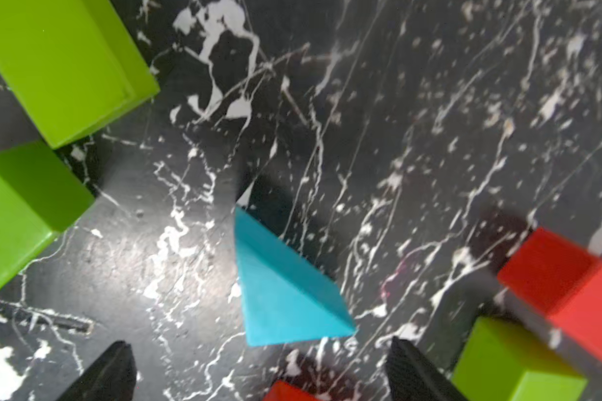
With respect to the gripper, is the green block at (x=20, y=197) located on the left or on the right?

left

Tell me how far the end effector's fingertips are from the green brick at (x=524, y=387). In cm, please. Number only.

11.3

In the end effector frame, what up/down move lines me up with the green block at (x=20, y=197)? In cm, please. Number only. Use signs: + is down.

-3.7

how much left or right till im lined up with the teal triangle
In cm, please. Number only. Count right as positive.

0.8

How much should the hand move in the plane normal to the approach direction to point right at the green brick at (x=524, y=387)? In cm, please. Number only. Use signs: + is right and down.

[10.2, 4.4]

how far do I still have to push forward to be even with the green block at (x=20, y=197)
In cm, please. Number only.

2.1

